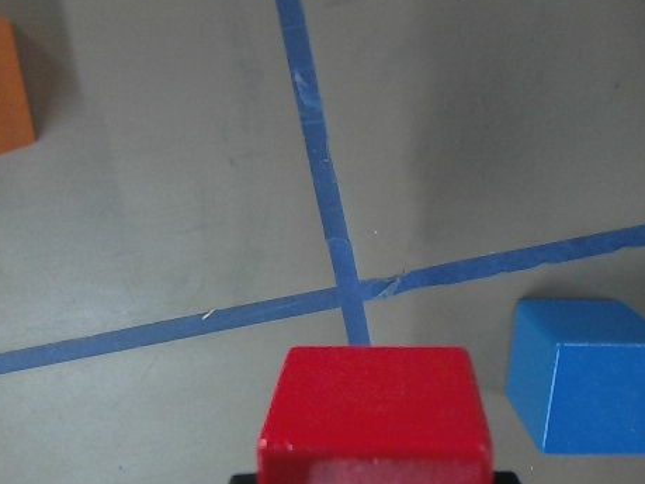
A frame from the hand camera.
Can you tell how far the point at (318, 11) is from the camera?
25.8 cm
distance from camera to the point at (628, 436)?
25.3 cm
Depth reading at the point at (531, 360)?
26.9 cm
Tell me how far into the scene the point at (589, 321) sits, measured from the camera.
26.5 cm
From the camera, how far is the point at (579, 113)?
26.9 cm
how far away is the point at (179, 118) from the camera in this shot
26.8 cm
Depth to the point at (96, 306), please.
28.9 cm
